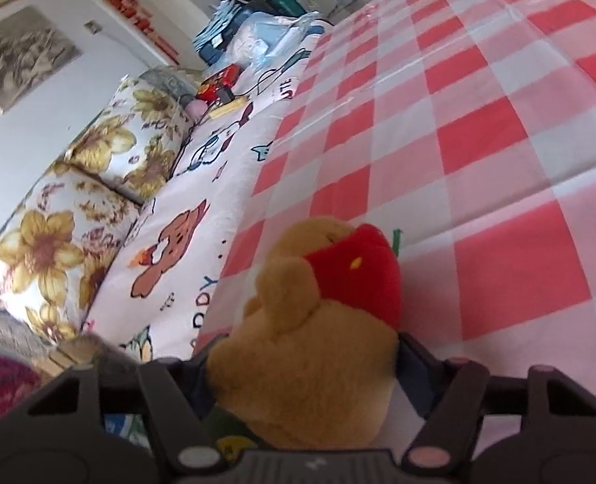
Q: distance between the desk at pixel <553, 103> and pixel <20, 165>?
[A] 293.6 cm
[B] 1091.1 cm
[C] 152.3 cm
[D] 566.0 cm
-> [C] 152.3 cm
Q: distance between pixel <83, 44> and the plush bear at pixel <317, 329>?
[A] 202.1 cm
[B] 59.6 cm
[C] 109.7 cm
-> [A] 202.1 cm
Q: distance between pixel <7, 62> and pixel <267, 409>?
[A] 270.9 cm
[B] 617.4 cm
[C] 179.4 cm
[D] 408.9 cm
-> [C] 179.4 cm
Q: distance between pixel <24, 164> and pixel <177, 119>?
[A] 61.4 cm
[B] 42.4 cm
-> [A] 61.4 cm
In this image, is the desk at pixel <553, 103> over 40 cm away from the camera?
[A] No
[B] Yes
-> [A] No
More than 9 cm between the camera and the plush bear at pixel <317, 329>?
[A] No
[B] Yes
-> [B] Yes
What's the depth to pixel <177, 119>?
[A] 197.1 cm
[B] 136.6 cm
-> [B] 136.6 cm
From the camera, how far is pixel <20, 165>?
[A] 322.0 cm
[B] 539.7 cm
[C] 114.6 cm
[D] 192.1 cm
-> [C] 114.6 cm
